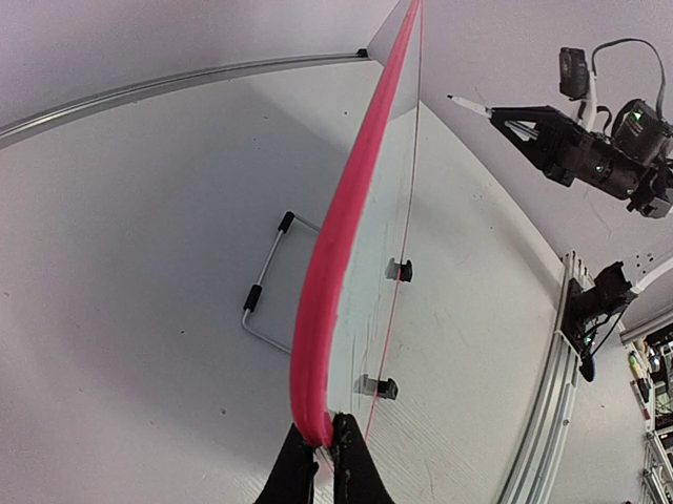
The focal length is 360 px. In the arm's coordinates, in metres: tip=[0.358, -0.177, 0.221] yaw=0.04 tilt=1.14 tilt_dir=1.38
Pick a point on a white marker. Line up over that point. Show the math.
White marker: pixel (485, 112)
Spot straight below the gripper: (211, 451)
Offset right in the image: about 0.194 m
Offset up in the image: about 0.312 m
Image right, in the arm's axes = (cos(yaw), sin(yaw)) = (cos(0.04), sin(0.04)) = (0.999, 0.040)
Image up, in the arm's axes = (-sin(yaw), cos(yaw)) = (-0.040, 0.999)
Move = offset right * image right + offset up * image up = 0.194 * (0.999, 0.040) + 0.312 * (-0.040, 0.999) = (0.181, 0.319) m
Target = tip + move = (0.358, -0.177) + (0.181, 0.319) = (0.539, 0.142) m
Distance to move = sqrt(0.181^2 + 0.319^2) = 0.367 m
Lined up to begin with (within 0.02 m)? 0.367 >= 0.02, so no
